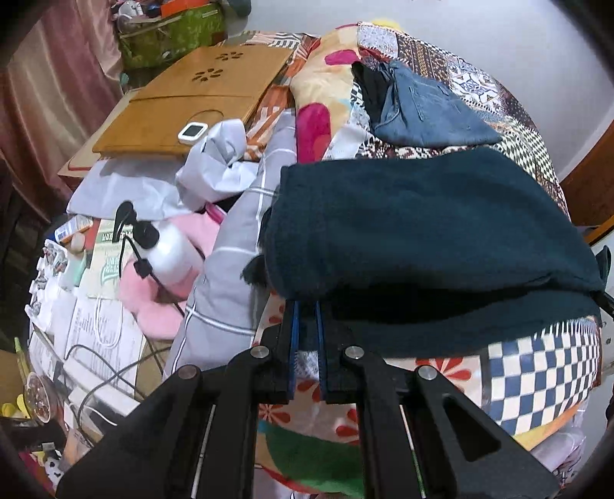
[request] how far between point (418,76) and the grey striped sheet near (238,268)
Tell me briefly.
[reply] Best guess: 578 mm.
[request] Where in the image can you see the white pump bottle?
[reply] (168,250)
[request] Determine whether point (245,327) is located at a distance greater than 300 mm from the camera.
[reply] No
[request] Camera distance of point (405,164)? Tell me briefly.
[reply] Estimated at 226 mm.
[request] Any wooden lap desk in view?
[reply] Yes
